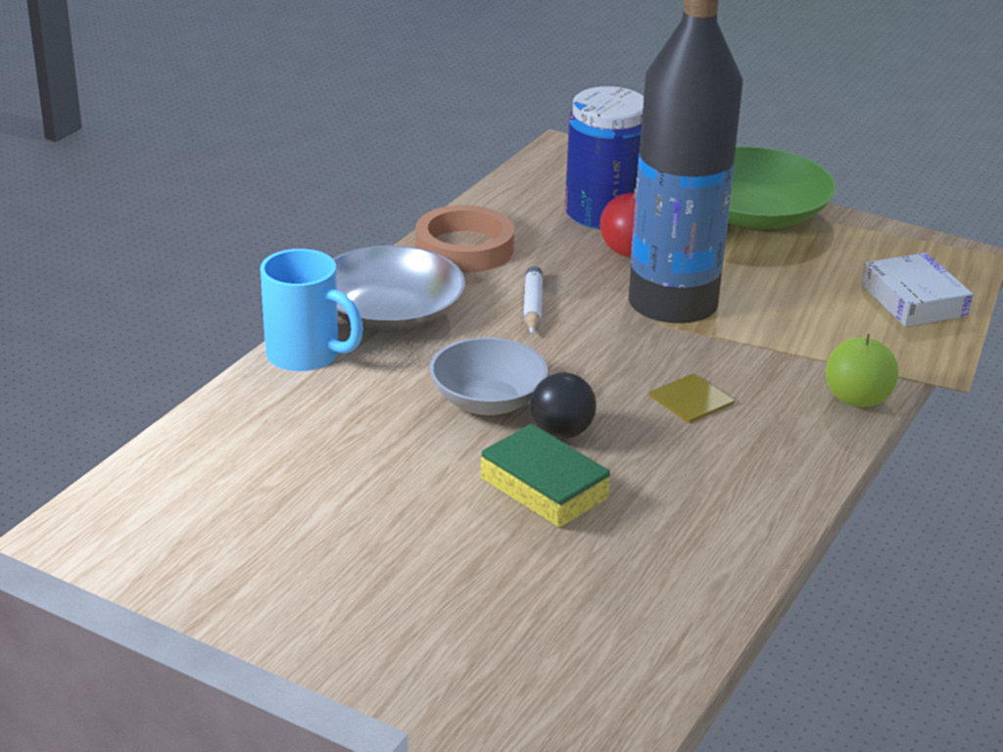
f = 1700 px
### distance from camera to the ball at pixel <563, 405>?
(A) 1.42 metres
(B) 2.31 metres
(C) 0.87 metres
A

### I want to know how far the bottle at pixel <685, 170> is from the camera.
(A) 1.53 metres
(B) 0.76 metres
A

### Quick one: depth of the jar at pixel <601, 151>?
(A) 1.18 metres
(B) 1.72 metres
(C) 2.52 metres
(D) 0.80 metres
B

### Which is at less depth: the tile at pixel <692, 398> or the point at <109, 208>?
(A) the point at <109, 208>
(B) the tile at pixel <692, 398>
B

